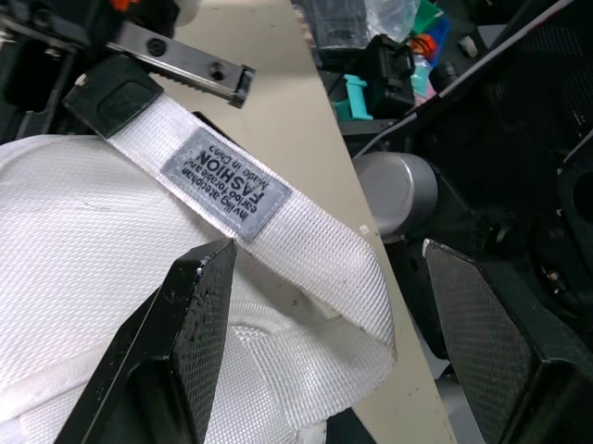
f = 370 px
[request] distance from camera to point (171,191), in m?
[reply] Roughly 0.116 m.
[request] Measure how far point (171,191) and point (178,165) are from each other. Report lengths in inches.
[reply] It comes to 0.3 in.
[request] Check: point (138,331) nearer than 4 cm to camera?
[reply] No.
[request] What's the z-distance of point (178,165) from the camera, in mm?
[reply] Its depth is about 116 mm.
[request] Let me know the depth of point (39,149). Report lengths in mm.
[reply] Approximately 110 mm.
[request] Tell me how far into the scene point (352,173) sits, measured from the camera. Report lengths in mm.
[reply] About 275 mm from the camera.
